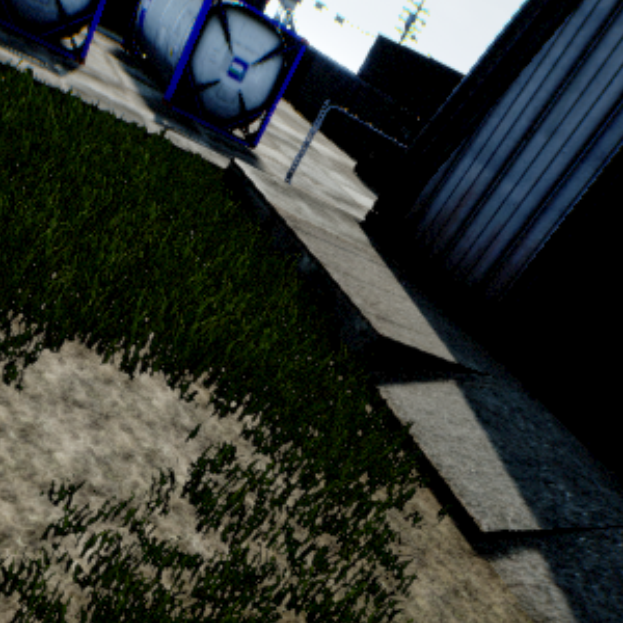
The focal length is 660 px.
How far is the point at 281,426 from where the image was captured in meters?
6.38

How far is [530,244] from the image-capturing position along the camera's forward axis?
1204cm

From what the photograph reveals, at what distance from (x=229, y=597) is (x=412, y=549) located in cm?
256

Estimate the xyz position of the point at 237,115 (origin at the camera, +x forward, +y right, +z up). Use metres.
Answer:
(19.65, -2.17, 5.22)

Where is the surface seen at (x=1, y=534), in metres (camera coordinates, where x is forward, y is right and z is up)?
(3.56, -1.83, -1.31)

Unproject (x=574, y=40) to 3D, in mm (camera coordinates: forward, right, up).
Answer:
(12856, 4258, 4312)

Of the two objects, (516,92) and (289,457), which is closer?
(289,457)

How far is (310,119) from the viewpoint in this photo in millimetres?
40086

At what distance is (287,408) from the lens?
20.9 feet

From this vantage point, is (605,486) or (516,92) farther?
(516,92)

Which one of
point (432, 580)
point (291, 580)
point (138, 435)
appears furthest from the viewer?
point (432, 580)

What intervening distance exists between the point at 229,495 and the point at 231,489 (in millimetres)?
520

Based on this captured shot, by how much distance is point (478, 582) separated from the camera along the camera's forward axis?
20.1 feet

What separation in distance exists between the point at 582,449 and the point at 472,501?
296 centimetres

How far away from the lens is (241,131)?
67.6 ft

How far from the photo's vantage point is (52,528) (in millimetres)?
3826

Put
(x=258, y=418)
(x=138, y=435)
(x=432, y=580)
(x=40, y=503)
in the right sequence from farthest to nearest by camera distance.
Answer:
(x=258, y=418)
(x=432, y=580)
(x=138, y=435)
(x=40, y=503)

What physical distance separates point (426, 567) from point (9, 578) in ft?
12.7

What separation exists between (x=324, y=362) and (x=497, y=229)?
20.4ft

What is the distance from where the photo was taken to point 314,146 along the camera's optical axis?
97.8 feet

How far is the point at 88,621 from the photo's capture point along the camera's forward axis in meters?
3.36

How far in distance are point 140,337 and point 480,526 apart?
3938mm

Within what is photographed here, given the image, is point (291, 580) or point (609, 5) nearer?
point (291, 580)
